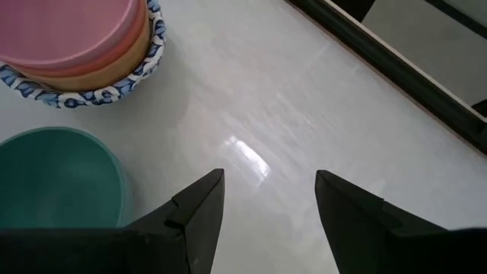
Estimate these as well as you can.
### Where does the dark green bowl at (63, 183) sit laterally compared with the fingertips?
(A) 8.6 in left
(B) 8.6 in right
A

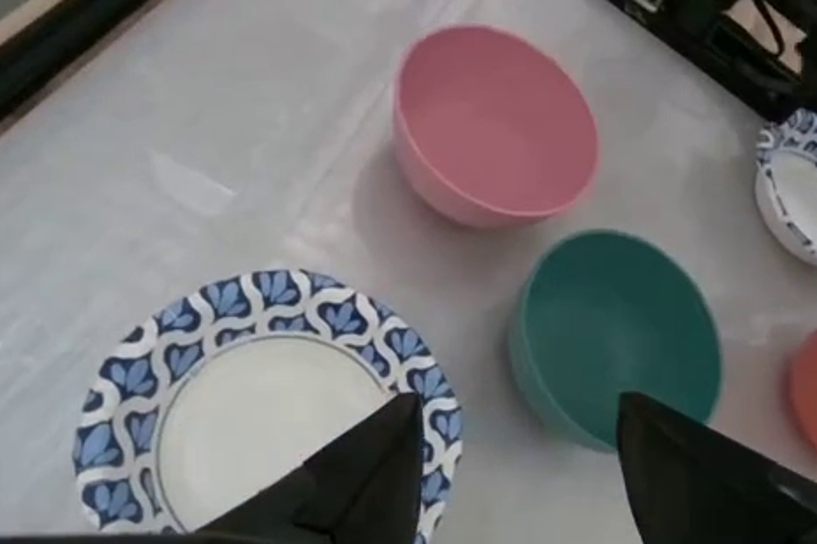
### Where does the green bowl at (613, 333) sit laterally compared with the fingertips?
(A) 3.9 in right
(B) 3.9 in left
A

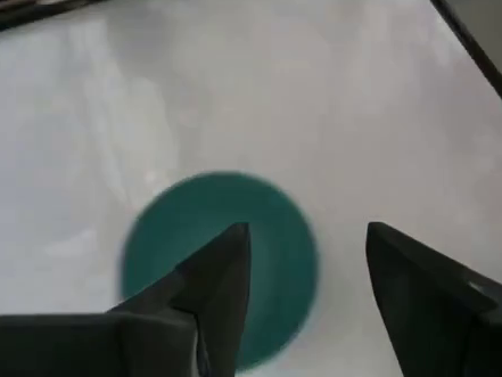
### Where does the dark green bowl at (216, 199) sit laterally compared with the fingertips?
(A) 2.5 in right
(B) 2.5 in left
B

